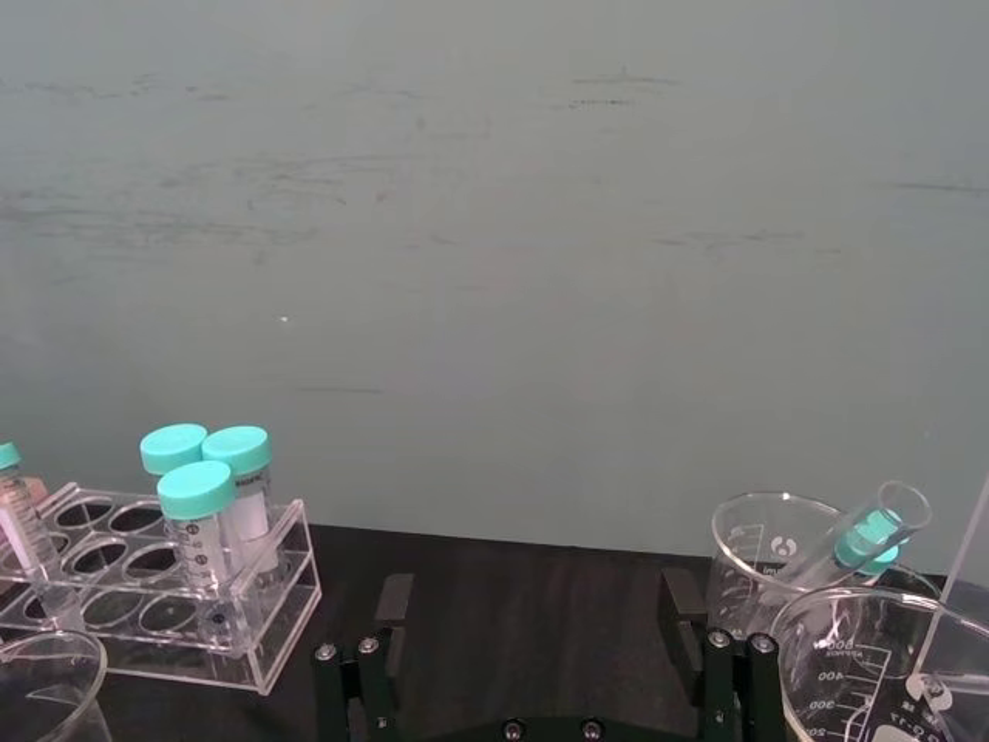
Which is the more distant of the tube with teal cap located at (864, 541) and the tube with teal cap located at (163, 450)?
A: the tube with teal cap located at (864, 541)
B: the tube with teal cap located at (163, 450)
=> B: the tube with teal cap located at (163, 450)
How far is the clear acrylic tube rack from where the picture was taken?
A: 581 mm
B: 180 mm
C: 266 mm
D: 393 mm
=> D: 393 mm
